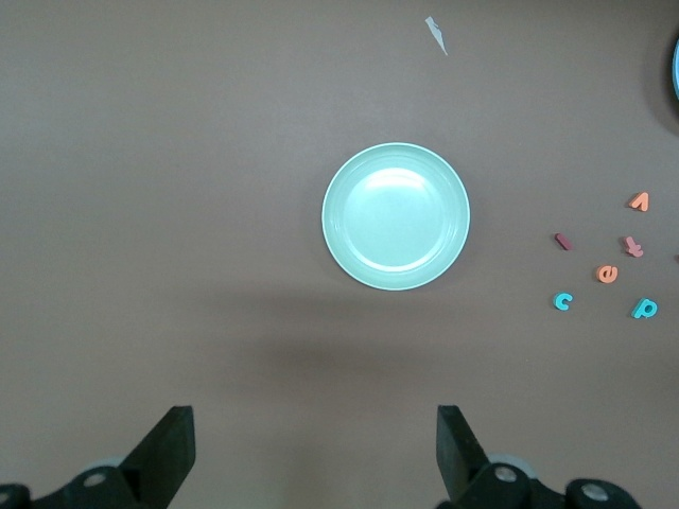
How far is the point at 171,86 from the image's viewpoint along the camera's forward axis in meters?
0.556

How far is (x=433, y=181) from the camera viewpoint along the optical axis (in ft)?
1.841

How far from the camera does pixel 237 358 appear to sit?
0.605 meters

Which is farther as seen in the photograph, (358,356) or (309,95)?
(358,356)

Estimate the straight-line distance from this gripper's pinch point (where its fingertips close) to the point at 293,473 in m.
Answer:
0.539

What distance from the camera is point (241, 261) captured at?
0.586m

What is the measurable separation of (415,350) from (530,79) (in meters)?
0.407

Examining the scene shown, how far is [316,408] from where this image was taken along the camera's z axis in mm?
613

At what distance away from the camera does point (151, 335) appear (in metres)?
0.603

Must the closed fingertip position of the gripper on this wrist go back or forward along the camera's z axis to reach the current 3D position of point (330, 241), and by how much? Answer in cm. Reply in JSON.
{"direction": "forward", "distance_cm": 39.4}

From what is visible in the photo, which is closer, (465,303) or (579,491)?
(579,491)

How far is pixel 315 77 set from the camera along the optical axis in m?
0.552

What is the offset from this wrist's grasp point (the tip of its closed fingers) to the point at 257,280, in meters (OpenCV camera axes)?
(-0.112, -0.032, 0.426)

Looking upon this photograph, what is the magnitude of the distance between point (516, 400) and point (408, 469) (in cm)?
19.3

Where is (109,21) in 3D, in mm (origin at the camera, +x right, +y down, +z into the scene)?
(-312, -318, 546)

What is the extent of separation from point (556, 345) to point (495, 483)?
0.572 m

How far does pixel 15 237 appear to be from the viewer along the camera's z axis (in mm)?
586

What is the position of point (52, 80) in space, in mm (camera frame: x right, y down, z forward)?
(-396, -245, 557)

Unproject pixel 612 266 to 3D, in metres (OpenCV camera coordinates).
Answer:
(0.384, 0.011, 0.580)

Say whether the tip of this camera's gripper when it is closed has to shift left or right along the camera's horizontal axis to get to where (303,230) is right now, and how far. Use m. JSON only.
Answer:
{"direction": "left", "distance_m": 0.044}

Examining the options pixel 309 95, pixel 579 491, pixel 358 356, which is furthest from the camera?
pixel 358 356

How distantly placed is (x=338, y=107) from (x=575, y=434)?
593mm

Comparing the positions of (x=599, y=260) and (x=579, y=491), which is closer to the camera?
(x=579, y=491)

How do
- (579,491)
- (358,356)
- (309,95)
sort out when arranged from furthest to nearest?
1. (358,356)
2. (309,95)
3. (579,491)

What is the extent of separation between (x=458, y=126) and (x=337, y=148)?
0.168 m

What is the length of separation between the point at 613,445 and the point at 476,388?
0.230 m

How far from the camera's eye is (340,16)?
542mm
